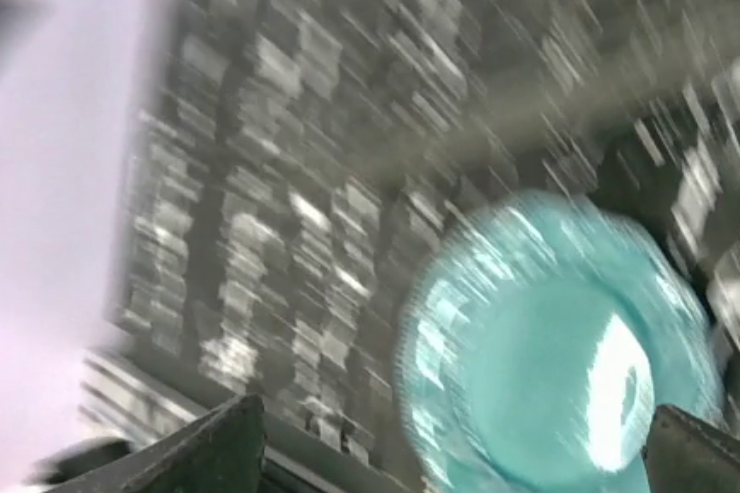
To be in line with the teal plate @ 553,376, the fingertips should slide 6.0 cm to the right.
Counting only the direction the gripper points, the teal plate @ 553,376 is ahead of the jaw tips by 15.4 cm.
